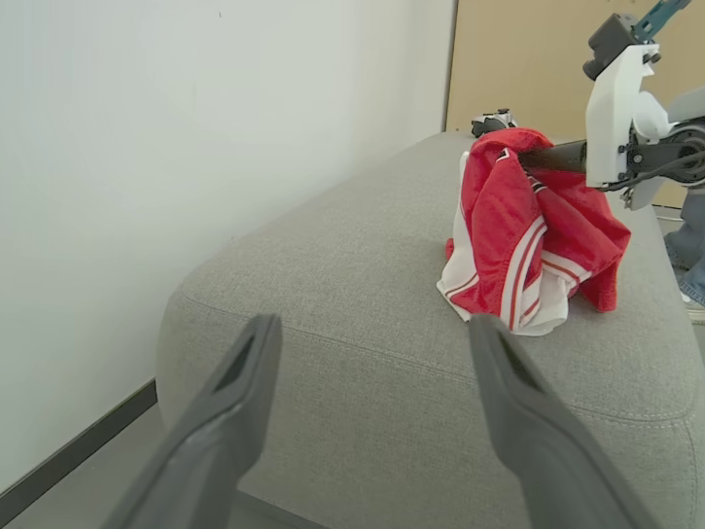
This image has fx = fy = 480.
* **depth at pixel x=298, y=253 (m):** 0.56
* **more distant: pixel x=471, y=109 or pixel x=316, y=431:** pixel x=471, y=109
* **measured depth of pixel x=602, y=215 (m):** 0.41
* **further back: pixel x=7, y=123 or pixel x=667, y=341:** pixel x=7, y=123
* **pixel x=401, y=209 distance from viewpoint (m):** 0.68
